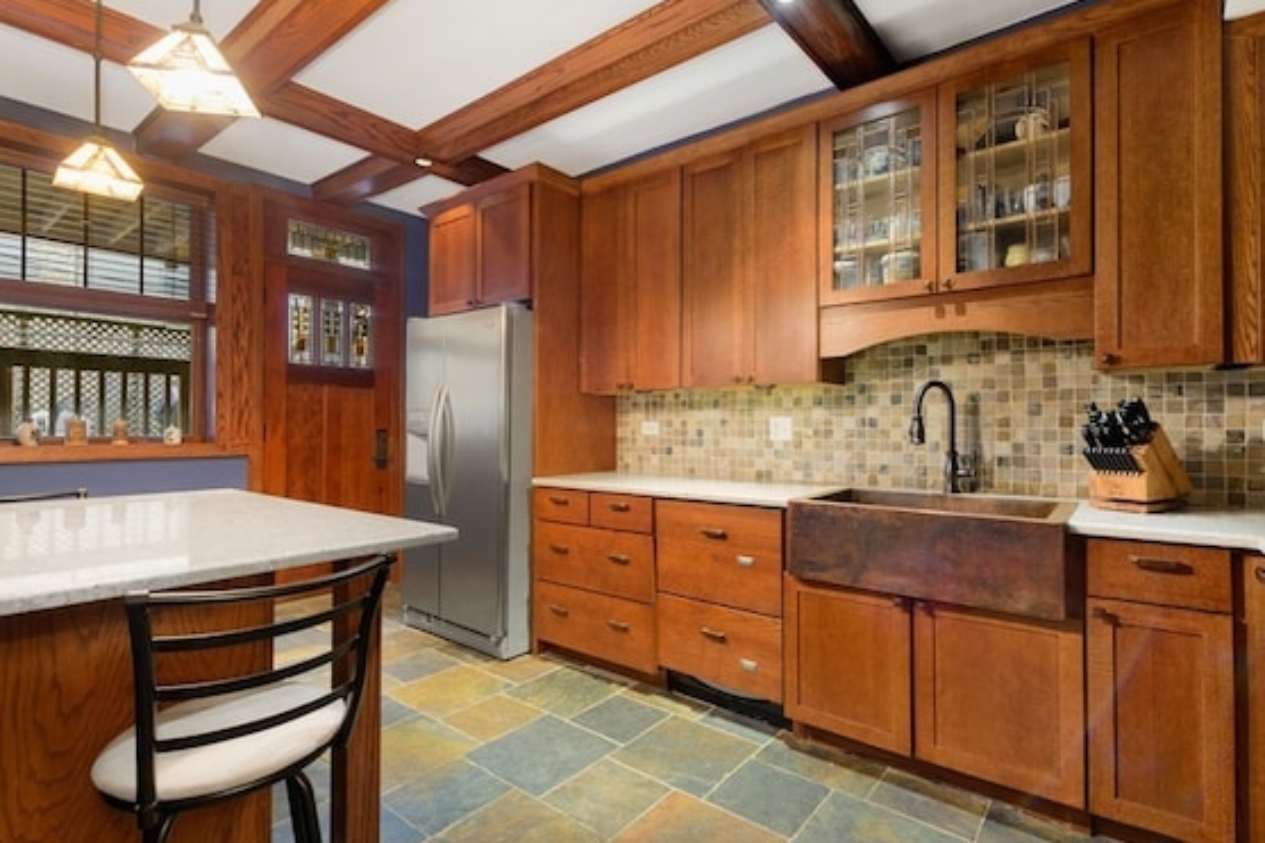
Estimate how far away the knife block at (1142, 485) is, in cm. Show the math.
Edges: (1091, 502), (1175, 449)
Physical size ≈ 30.5 cm
Size in pixels = √((1175 − 1091)² + (502 − 449)²) = 99 px
Focal length ≈ 640 px
Distance from the camera = focal length × physical size / size in pixels = 640 × 30.5 / 99 = 197.2 cm
